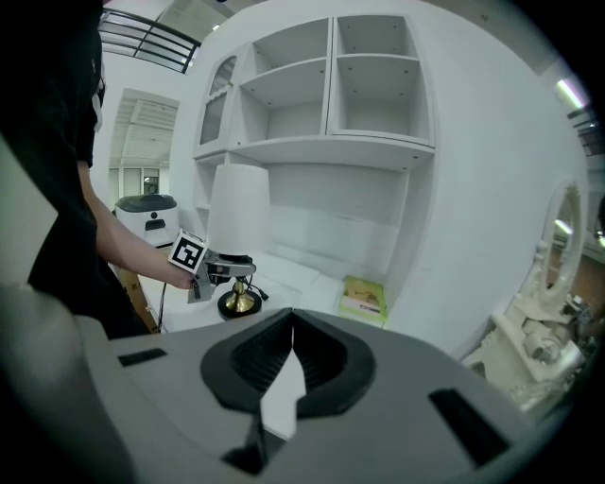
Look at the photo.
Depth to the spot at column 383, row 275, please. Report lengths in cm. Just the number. 57.4
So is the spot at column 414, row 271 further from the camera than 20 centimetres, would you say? Yes
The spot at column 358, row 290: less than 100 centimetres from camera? Yes
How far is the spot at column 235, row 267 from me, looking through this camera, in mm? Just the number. 306
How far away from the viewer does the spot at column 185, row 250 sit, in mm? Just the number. 242
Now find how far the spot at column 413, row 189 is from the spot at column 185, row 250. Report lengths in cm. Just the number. 67.1
